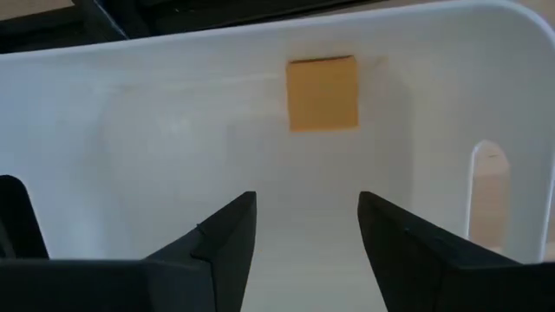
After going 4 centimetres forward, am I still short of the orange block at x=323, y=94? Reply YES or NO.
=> NO.
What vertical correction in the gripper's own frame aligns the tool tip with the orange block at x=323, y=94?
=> Up: 4.1 centimetres.
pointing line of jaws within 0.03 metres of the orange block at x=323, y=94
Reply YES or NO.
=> NO.
